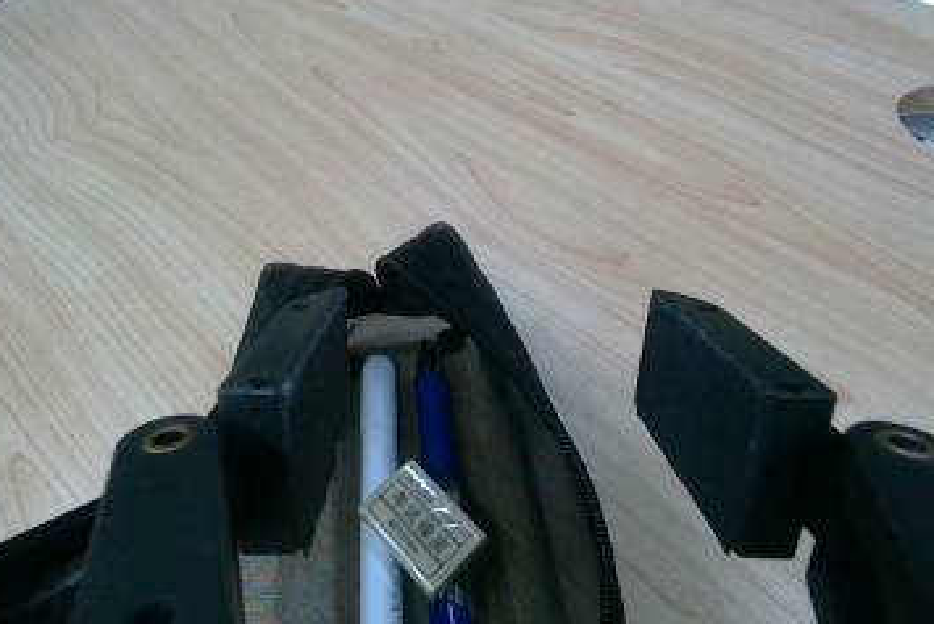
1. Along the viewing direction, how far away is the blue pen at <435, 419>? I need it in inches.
Roughly 8 in from the viewpoint.
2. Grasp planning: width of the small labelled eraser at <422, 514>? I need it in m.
Somewhere near 0.02 m.
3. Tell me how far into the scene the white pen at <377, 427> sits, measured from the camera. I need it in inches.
That's 8 in.
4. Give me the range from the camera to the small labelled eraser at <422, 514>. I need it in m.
That's 0.17 m.
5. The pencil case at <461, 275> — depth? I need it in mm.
It's roughly 165 mm from the lens.
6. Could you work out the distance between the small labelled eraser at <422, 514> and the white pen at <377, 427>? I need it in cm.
~4 cm
